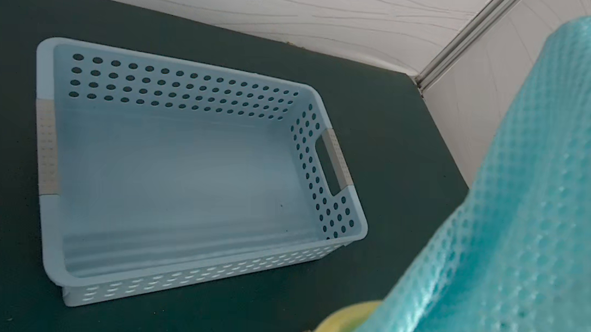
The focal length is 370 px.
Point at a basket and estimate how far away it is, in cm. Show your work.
Pixel: (185, 192)
Edges: (38, 176), (329, 122)
Size in the image = sqrt((329 - 38)^2 + (176 - 122)^2) = 296 px
Actual size: about 30.0 cm
Distance = focal length * actual size / size in the image = 370 * 30.0 / 296 = 37.5 cm
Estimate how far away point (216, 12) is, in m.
0.568
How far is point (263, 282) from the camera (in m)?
0.407
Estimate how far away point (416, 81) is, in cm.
93.5
